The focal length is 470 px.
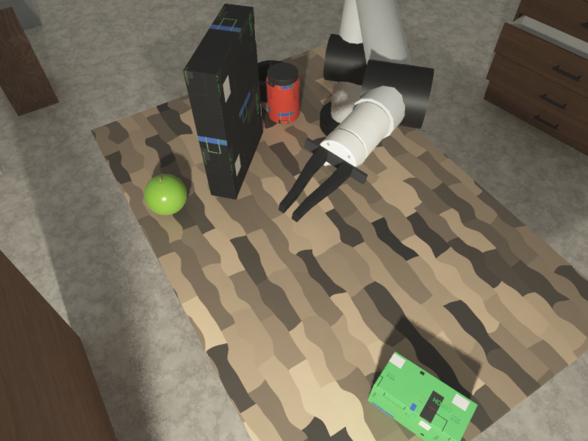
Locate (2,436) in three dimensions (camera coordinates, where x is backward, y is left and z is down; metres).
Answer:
(-0.733, 0.454, 0.336)

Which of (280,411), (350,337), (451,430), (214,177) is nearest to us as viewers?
(451,430)

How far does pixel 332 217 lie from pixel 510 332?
14.93 inches

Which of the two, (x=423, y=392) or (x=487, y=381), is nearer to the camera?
(x=423, y=392)

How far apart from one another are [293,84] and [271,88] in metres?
0.050

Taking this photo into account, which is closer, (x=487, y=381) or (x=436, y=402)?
(x=436, y=402)

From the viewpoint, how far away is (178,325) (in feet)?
5.569

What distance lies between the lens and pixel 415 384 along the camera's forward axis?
670mm

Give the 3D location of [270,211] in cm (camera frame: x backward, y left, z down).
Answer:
(-95.8, 4.9, -1.9)

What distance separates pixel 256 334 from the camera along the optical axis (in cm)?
79.8

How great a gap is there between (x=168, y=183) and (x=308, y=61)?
0.580m

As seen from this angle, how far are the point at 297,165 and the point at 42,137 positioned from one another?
178.8 centimetres

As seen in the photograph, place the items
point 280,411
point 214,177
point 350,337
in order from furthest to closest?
point 214,177 → point 350,337 → point 280,411

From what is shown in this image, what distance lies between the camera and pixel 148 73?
8.534 feet

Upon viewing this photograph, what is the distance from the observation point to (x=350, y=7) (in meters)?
0.919

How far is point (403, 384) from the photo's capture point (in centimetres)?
67.0

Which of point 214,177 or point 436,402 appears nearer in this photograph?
point 436,402

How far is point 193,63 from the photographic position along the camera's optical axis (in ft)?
2.465

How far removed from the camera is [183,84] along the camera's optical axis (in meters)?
2.544

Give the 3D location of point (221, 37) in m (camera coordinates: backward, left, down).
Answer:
(-0.796, 0.122, -0.310)

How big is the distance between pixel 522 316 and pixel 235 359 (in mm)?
496

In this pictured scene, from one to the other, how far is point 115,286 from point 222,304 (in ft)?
3.671

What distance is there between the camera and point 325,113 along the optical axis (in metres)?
1.085
